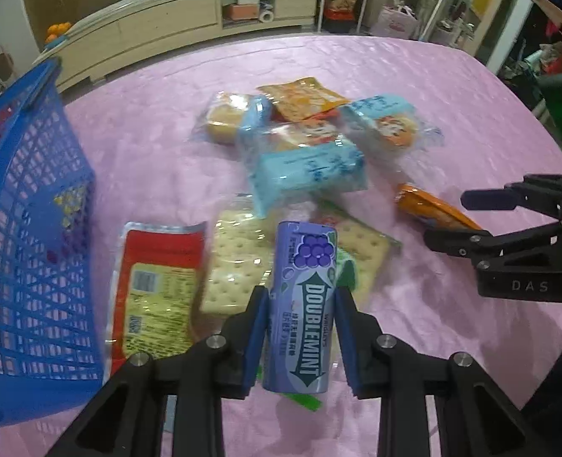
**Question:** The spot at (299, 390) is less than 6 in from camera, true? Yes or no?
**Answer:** yes

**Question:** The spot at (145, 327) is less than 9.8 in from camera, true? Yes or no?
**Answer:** yes

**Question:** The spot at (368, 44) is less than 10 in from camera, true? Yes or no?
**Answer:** no

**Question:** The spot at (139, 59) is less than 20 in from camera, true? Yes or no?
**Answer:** no

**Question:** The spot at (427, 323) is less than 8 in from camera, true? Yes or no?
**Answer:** yes

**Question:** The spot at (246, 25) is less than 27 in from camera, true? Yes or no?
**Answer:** no

